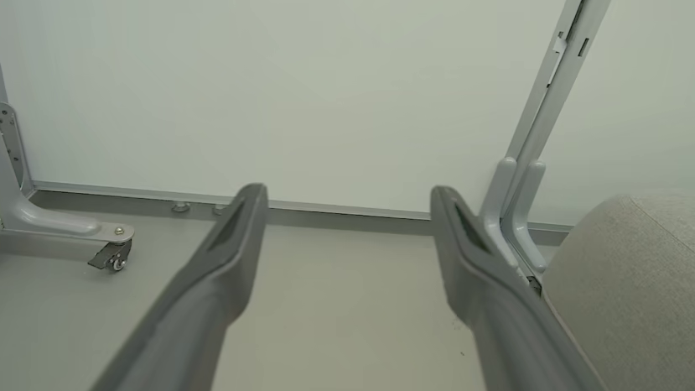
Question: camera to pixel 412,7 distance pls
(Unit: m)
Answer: Close to 0.679 meters.

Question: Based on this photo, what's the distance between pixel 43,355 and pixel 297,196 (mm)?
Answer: Somewhere around 494 millimeters.

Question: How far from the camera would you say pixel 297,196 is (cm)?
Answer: Close to 85.9 centimeters.

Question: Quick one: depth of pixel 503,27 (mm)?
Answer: Around 717 millimeters.

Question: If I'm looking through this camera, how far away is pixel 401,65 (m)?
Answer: It's roughly 0.731 meters from the lens.

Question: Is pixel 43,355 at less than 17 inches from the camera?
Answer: no

